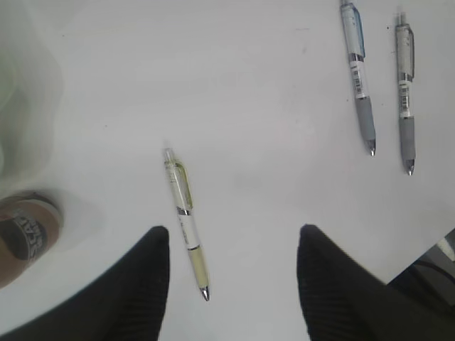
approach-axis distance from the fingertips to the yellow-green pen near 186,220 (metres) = 0.177
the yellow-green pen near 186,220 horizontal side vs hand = left
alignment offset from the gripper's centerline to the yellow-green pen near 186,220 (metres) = left: 0.041, down: 0.094
